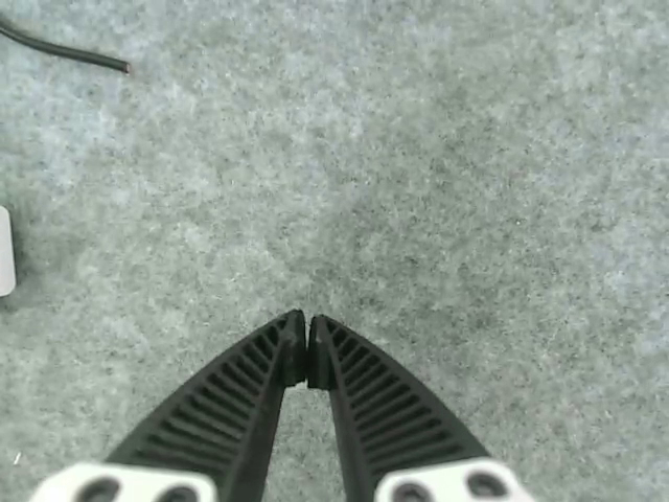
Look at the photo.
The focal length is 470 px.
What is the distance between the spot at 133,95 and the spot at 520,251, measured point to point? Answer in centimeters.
14.5
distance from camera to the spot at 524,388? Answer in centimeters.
16.3
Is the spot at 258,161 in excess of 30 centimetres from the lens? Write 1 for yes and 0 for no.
0
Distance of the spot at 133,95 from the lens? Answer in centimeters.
16.2
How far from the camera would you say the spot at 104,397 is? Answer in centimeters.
15.3
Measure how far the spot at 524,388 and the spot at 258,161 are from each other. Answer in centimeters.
12.1
